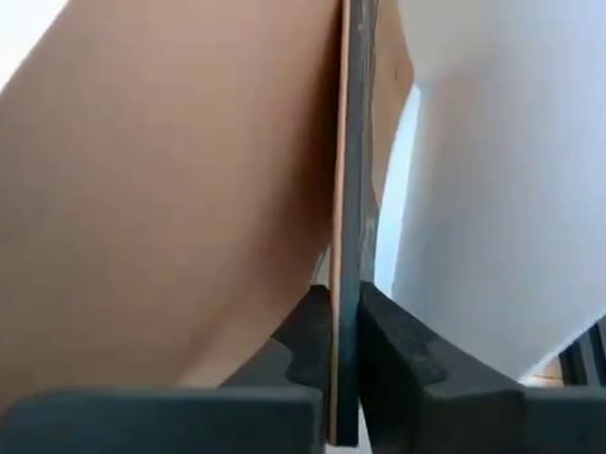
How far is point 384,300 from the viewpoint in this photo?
0.305ft

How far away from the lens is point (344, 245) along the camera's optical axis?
0.093m

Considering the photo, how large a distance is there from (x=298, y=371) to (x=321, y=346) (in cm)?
1.0

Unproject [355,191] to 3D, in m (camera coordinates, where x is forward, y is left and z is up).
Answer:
(0.096, -0.012, 0.008)

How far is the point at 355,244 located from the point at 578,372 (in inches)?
8.36

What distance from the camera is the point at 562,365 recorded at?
23.8 cm

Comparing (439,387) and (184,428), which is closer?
(184,428)

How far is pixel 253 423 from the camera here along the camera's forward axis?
0.035m

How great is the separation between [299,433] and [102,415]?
17 mm

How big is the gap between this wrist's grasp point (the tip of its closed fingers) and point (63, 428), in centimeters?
8.0

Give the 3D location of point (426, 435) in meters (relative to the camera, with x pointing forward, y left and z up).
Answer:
(0.054, -0.016, -0.028)

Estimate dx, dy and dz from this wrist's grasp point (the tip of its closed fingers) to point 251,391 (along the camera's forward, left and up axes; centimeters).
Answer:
(-7.4, 1.4, 0.5)

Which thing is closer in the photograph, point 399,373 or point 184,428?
point 184,428

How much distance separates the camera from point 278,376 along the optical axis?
6.0 centimetres

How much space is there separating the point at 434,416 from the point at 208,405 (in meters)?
0.031

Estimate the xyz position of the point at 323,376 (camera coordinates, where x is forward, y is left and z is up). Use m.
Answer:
(0.062, -0.003, -0.023)

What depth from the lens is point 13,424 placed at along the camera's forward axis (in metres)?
0.035

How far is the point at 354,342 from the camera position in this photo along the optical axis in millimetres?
87

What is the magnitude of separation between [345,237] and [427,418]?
0.046m

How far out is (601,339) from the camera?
235 millimetres

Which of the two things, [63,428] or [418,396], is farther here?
[418,396]

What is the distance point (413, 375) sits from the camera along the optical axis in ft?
0.200
